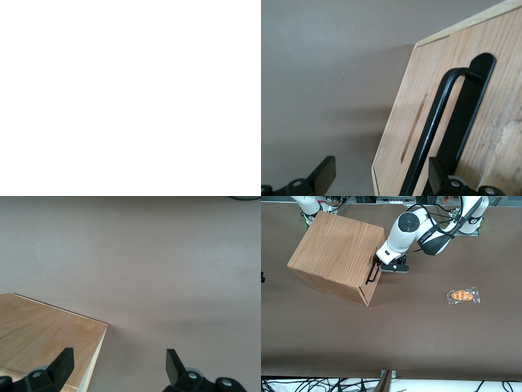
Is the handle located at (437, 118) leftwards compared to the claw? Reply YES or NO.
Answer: NO
